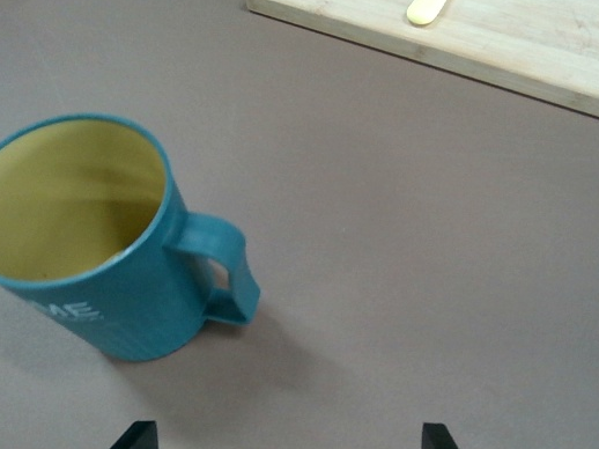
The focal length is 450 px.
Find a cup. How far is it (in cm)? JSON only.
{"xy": [72, 216], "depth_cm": 22.0}
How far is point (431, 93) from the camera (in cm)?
32.8
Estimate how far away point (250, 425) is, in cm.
22.2
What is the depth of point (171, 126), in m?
0.32
